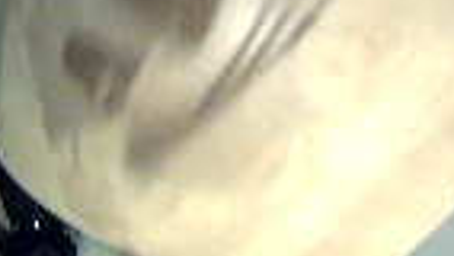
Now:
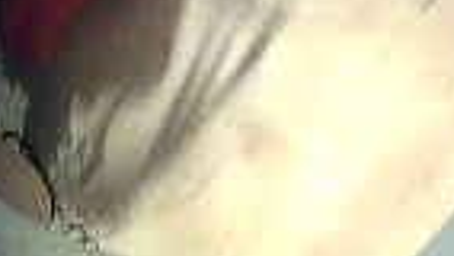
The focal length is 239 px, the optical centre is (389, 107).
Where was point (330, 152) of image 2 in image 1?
[368, 66]
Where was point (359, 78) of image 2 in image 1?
out of view
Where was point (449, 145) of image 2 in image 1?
out of view
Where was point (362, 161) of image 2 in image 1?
[397, 86]
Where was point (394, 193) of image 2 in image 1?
[425, 136]
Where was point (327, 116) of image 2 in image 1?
[369, 26]
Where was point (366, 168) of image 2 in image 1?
[399, 95]
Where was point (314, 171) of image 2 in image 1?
[351, 85]
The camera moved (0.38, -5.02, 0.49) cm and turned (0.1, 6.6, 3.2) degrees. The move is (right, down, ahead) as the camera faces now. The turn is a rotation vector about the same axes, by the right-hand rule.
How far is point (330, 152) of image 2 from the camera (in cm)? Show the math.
Same point in image 1: (368, 66)
Lens distortion: small
Corrected for the turn = (368, 66) rotated by (-0.1, -6.6, -3.2) degrees = (338, 68)
Disparity in y = 68 - 152 = -84 px
Pixels from centre = 68 - 107 = -39 px
Depth = (focal length * move down - pixels from centre * move ahead) / disparity = (239 * (-5.02) - (-39) * 0.49) / (-84) = (-1199.78 - (-19.11)) / (-84) = -1180.67 / (-84) = 14.1 cm
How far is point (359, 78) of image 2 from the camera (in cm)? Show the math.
Same point in image 1: out of view, so can't triangulate
Depth: about 12.7 cm
